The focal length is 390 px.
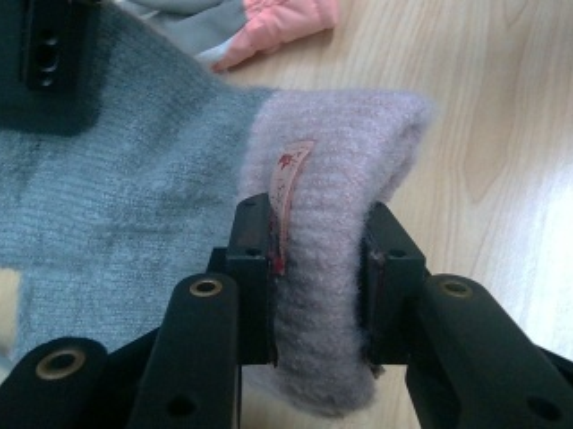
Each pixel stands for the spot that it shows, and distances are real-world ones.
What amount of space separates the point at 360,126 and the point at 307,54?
22.9cm

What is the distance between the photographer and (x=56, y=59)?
8.2 cm

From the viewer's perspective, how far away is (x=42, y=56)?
8.1cm

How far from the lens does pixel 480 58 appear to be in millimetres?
262

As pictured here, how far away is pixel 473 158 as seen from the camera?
24.1 cm

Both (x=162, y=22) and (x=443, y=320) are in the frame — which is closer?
(x=443, y=320)

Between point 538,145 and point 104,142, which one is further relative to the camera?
point 538,145

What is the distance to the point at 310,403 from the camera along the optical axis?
0.088m

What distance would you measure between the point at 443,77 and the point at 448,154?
0.189ft

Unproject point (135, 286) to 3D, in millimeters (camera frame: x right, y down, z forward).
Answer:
(-46, 22, 116)

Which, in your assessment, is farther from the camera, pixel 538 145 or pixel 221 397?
pixel 538 145

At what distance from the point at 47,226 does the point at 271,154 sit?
0.070 metres

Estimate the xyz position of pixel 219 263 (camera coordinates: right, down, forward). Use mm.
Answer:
(-15, 11, 86)

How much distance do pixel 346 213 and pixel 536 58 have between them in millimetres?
241

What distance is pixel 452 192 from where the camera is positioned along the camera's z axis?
0.238 metres

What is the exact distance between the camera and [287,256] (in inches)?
3.59

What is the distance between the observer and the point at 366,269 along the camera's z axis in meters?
0.084
